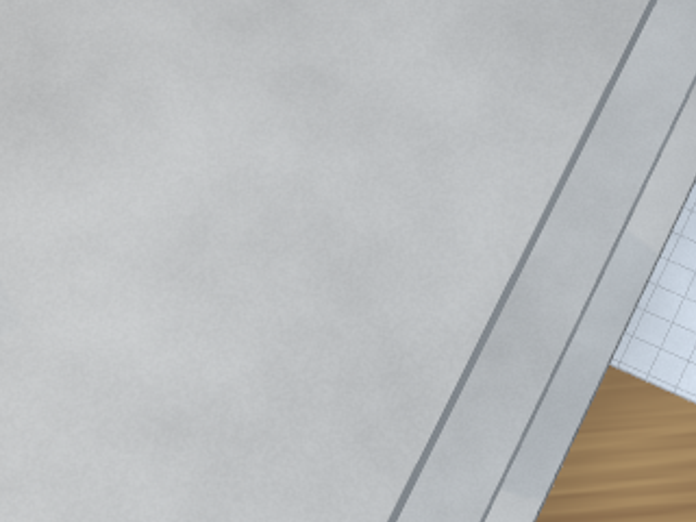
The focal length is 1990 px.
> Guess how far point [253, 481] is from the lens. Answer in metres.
0.372m
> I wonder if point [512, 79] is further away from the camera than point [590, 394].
No
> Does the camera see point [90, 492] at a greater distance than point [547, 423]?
No
